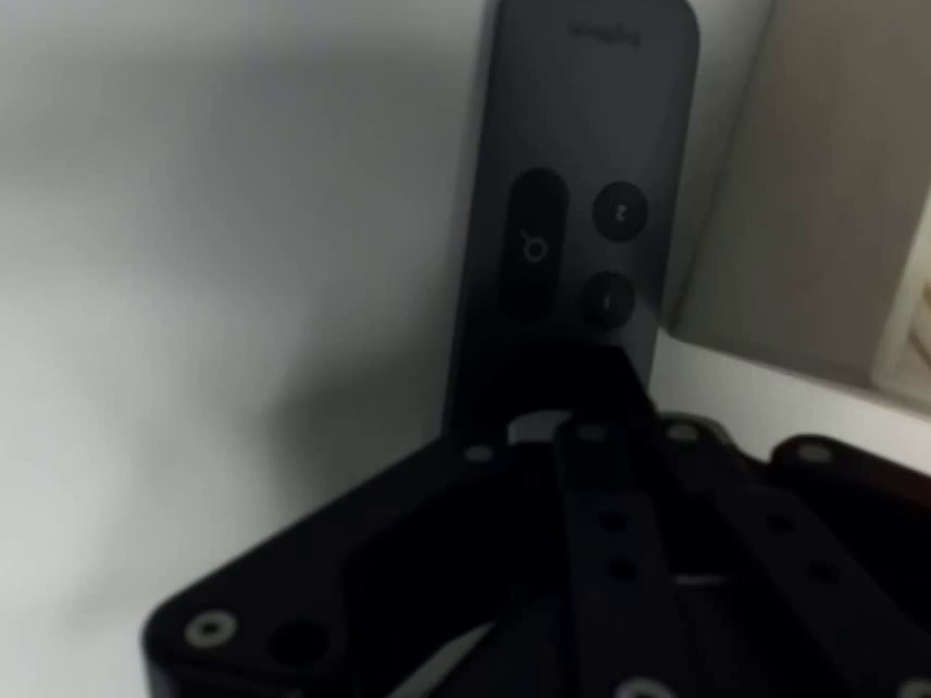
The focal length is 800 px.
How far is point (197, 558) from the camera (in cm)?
16.8
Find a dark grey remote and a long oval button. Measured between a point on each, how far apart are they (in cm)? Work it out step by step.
Dark grey remote: at (596, 41), depth ≈ 17.0 cm
Long oval button: at (538, 199), depth ≈ 16.9 cm
Gap across the image ≈ 3.6 cm
Depth gap = 17.0 - 16.9 = 0.1 cm
Distance = √(gap across the image² + depth gap²) = √(3.6² + 0.1²) = 3.6 cm
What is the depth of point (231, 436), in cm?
16.7
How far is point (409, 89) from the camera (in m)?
0.168
